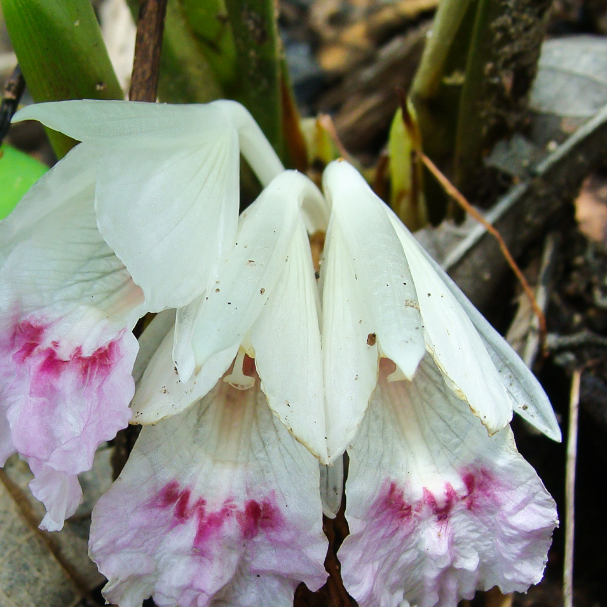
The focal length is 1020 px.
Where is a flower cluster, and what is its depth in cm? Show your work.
Pixel: (246, 379)
Endpoints: (7, 218), (539, 574)
Size in pixels = √((539 - 7)² + (574 - 218)²) = 640 px
Physical size ≈ 11.8 cm
Distance = focal length × physical size / size in pixels = 1020 × 11.8 / 640 = 18.8 cm
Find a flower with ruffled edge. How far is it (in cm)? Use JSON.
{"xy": [424, 421], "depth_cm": 19.2}
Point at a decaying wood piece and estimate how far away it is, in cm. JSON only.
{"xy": [569, 171], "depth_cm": 25.1}
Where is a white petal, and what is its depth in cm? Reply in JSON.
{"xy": [438, 506], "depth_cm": 18.6}
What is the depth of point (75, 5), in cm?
20.3
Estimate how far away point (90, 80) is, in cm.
21.4
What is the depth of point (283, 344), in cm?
18.2
